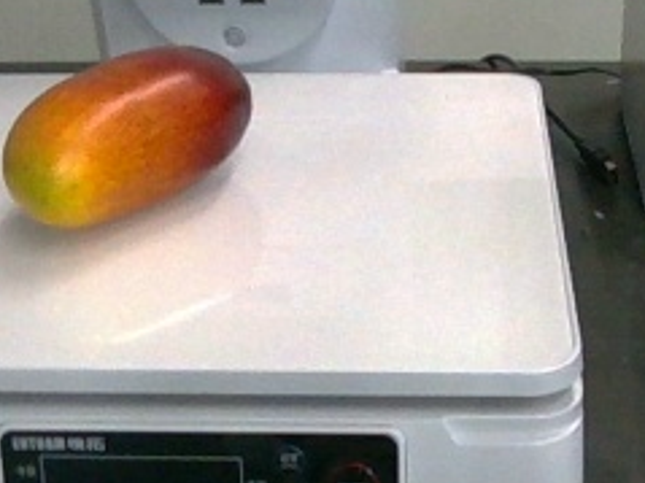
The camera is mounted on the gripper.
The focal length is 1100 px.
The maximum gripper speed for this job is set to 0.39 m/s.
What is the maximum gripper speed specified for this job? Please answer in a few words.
0.39 m/s
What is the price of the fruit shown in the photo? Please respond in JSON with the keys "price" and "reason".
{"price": null, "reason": "The price cannot be determined from the photo."}
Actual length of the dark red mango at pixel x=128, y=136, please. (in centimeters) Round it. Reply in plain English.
Roughly 11 cm at its longest.
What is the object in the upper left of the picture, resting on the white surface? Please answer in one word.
Mango
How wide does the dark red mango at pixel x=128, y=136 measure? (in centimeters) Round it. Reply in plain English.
6 cm wide.
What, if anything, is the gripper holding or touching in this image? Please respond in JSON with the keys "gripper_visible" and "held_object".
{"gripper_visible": false, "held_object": null}
